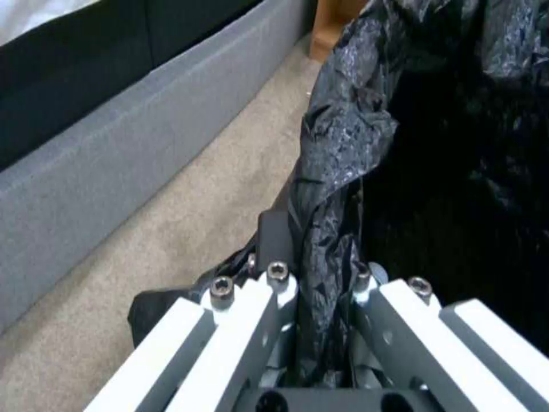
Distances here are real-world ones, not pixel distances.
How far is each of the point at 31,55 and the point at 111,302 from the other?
0.294 meters

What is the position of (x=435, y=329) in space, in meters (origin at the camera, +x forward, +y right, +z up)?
(0.071, 0.041, -0.024)

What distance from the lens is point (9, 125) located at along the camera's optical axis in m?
0.337

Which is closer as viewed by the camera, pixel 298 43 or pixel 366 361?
pixel 366 361

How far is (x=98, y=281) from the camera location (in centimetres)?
48.4

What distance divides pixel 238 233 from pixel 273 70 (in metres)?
0.510

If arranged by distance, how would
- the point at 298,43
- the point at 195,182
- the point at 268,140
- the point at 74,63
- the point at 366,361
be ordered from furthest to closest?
1. the point at 298,43
2. the point at 268,140
3. the point at 195,182
4. the point at 74,63
5. the point at 366,361

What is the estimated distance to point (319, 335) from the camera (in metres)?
0.093

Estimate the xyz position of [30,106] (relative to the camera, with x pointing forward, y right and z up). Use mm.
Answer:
(349, -311, 94)

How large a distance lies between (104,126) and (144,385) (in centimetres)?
46.1

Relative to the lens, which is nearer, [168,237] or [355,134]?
[355,134]

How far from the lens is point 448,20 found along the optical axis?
0.505ft

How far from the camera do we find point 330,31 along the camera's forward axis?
1.056m

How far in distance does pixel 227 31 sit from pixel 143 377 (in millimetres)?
697

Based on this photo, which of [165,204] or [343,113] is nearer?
[343,113]

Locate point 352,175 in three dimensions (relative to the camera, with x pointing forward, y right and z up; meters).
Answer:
(0.110, 0.030, 0.009)

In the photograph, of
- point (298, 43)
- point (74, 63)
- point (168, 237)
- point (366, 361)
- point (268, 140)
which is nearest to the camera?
point (366, 361)

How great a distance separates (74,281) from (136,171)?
0.177 m

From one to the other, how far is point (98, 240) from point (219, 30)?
0.433 metres

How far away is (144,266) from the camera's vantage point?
51.2cm

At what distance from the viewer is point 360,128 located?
0.390 ft

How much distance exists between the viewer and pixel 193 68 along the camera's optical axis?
1.878ft

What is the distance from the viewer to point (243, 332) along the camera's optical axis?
2.91 inches
